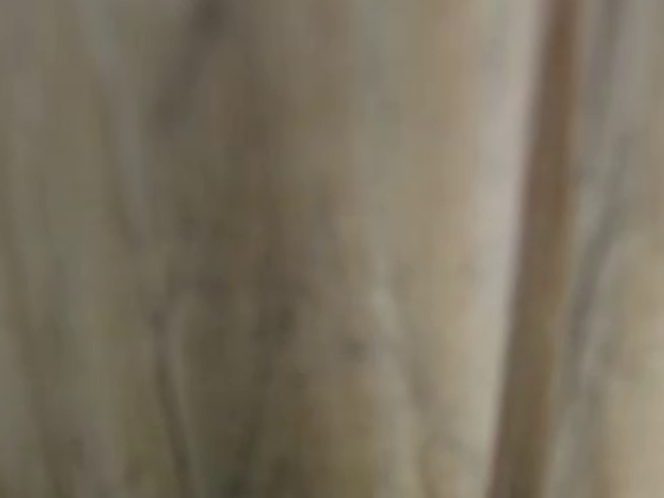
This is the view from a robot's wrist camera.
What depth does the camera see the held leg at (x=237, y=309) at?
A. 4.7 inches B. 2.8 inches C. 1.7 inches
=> C
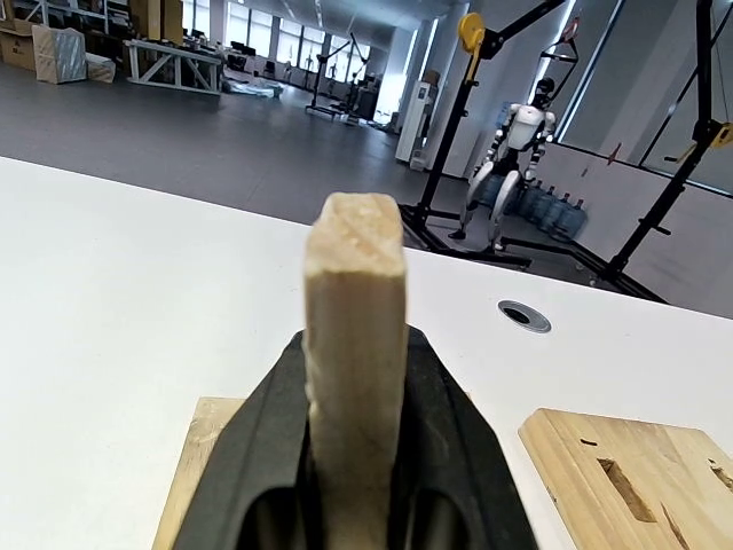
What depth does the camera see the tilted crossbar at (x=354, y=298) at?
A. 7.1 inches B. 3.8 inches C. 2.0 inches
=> C
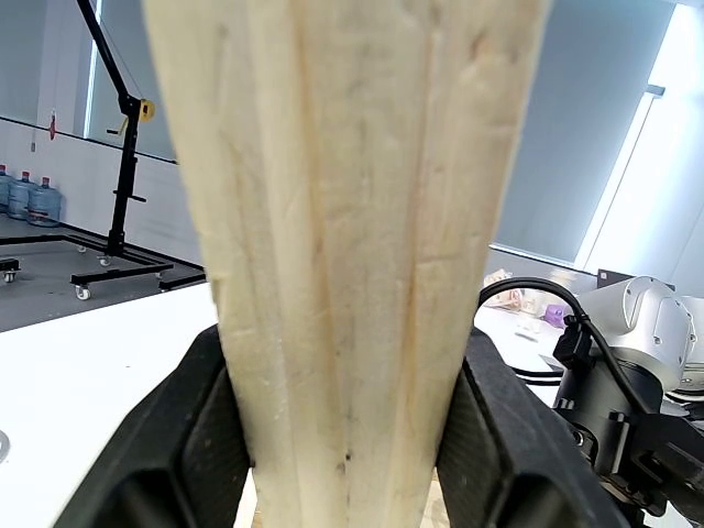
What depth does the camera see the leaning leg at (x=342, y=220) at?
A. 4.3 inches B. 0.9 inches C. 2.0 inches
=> C
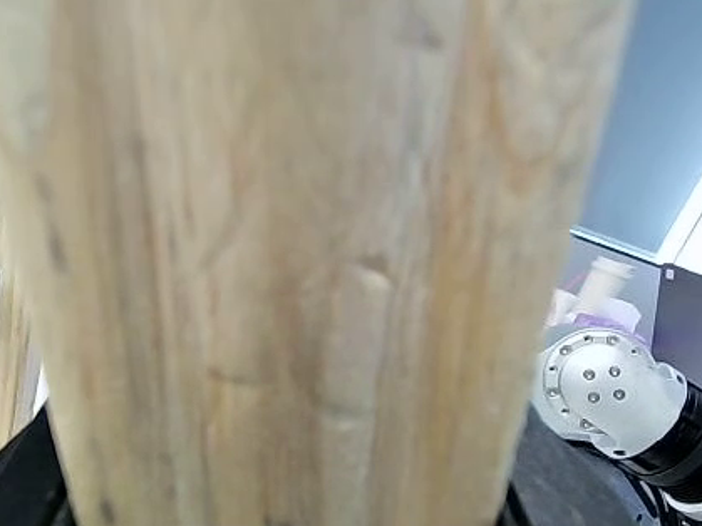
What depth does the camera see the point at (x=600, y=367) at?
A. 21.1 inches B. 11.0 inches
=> B
